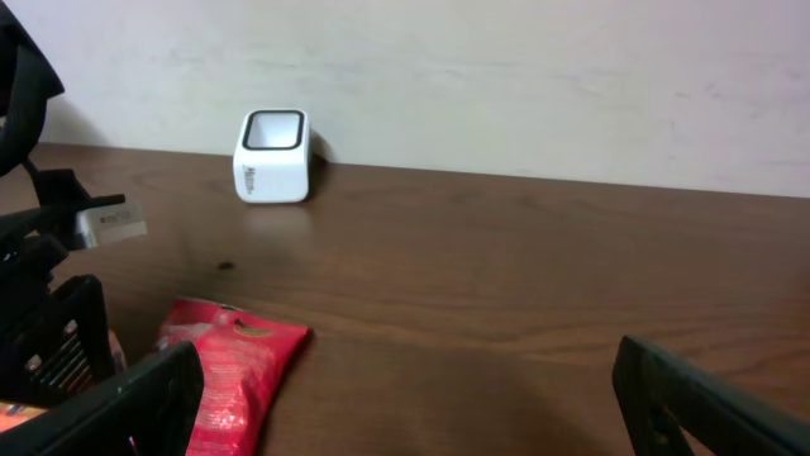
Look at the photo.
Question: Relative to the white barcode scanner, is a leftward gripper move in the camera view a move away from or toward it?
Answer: toward

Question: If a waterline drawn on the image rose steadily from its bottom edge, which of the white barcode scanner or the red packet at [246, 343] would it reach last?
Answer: the white barcode scanner

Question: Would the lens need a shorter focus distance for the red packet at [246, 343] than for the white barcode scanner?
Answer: yes

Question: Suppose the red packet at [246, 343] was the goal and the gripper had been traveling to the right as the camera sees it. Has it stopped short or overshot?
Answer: overshot

